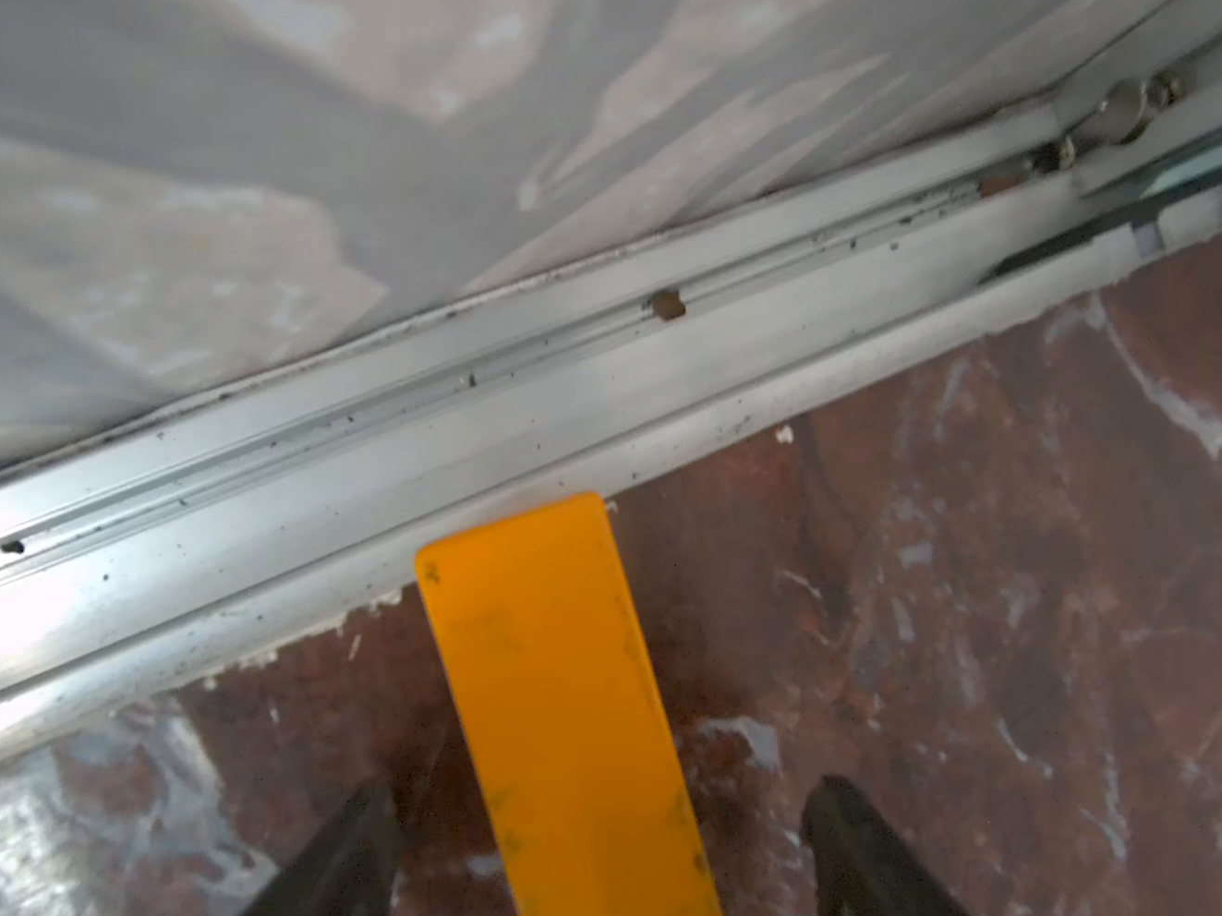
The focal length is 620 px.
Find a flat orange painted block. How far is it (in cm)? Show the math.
Location: (536, 618)
Endpoints: (486, 808), (676, 751)
Size in the image = √((676 − 486)² + (808 − 751)²) = 198 px
True size ≈ 2.8 cm
Depth = focal length × true size ÷ size in the image = 620 × 2.8 ÷ 198 = 8.8 cm
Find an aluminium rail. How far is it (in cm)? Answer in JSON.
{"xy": [296, 475], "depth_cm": 13.9}
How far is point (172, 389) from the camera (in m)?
0.130
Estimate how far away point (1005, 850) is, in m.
0.116
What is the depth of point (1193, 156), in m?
0.147
